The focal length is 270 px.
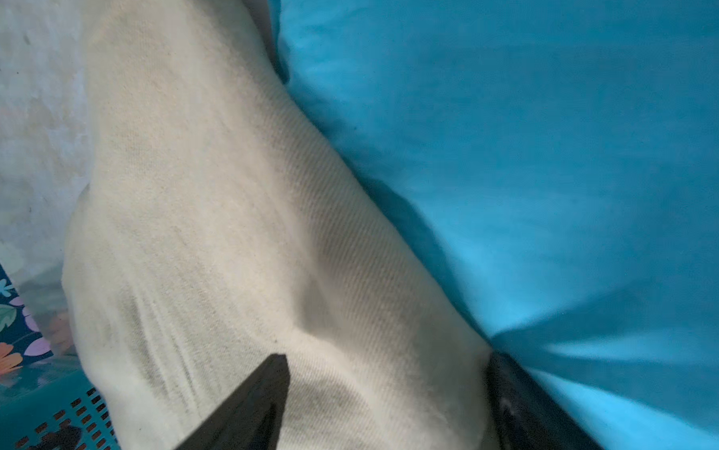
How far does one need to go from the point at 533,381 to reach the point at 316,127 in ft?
0.327

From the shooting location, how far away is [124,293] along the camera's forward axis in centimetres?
20.1

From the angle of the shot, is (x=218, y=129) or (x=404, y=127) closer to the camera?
(x=404, y=127)

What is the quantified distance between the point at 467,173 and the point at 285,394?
9.4cm

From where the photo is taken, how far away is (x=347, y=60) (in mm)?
83

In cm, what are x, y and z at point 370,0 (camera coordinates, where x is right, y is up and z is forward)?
(0.3, 6.1, 7.6)

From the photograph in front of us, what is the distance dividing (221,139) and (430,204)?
82 mm

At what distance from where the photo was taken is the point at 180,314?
165 millimetres

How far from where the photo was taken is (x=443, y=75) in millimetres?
72

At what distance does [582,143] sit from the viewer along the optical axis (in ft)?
0.199

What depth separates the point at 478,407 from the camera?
0.080 m

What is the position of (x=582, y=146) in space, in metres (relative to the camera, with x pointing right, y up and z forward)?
(0.054, 0.018, 0.061)

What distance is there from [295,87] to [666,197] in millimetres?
108

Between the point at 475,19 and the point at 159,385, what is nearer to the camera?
the point at 475,19

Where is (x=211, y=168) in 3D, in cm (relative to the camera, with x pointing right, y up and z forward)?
(-6.0, 2.2, 11.4)

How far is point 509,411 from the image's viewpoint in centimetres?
7.7

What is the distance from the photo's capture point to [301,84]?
3.70 inches

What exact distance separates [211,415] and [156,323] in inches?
5.79

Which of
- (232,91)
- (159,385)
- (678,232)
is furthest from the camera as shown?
(159,385)

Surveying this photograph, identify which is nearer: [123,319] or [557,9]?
[557,9]

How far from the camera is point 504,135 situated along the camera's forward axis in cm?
6.8

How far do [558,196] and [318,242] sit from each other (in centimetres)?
6.7

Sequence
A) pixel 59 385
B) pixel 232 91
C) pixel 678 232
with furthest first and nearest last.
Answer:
pixel 59 385 > pixel 232 91 > pixel 678 232
